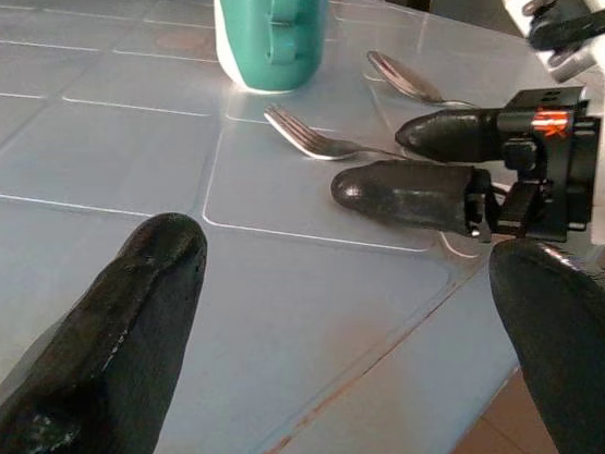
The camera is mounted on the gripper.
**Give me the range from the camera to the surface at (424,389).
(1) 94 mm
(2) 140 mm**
(2) 140 mm

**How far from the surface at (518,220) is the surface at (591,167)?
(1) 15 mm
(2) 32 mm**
(2) 32 mm

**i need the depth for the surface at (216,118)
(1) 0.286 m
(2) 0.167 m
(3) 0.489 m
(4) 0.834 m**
(1) 0.286 m

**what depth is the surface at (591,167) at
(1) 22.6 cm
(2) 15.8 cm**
(2) 15.8 cm

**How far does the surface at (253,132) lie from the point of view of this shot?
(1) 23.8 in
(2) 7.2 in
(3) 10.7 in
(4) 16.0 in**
(3) 10.7 in

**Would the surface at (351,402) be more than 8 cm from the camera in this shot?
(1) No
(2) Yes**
(2) Yes

